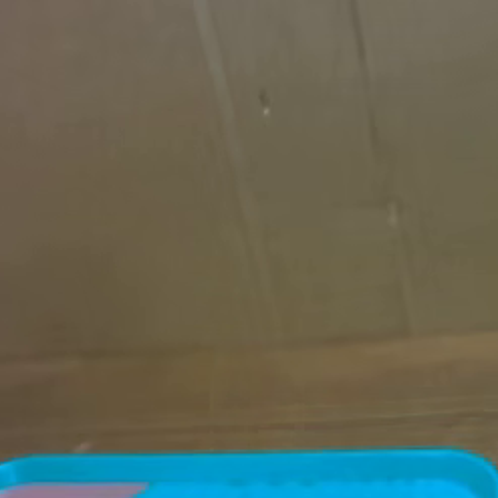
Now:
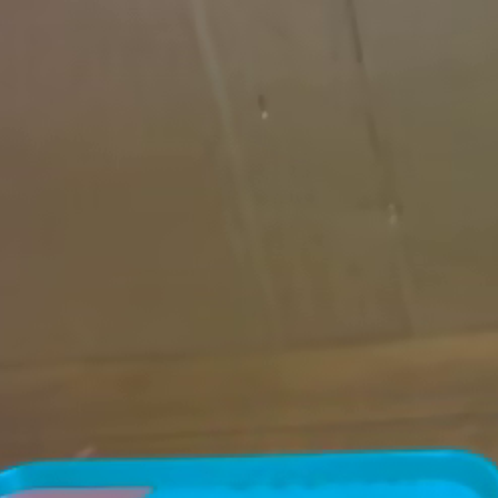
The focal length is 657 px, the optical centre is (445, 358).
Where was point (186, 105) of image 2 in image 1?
[187, 100]
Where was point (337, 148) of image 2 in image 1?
[338, 145]
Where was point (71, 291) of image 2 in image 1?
[69, 285]
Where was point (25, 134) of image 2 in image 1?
[25, 126]
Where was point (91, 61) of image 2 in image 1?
[92, 54]
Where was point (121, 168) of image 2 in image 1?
[122, 162]
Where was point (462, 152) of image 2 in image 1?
[464, 151]
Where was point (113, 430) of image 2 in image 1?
[111, 425]
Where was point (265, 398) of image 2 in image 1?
[263, 394]
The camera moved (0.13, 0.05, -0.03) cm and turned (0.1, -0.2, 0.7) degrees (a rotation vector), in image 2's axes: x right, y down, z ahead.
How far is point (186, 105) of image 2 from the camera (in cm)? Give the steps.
Match in image 1: (187, 100)
Lens distortion: small
Without the rotation = (187, 100) rotated by (-0.1, 0.2, -0.7) degrees = (187, 105)
Shift in x = 187 - 186 = 1 px, too small to triangulate
Depth by eye ~ 59.7 cm
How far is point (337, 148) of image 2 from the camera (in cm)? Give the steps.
Match in image 1: (338, 145)
Lens distortion: small
Without the rotation = (338, 145) rotated by (-0.1, 0.2, -0.7) degrees = (338, 148)
Shift in x = 338 - 337 = 1 px, too small to triangulate
Depth by eye ~ 59.1 cm
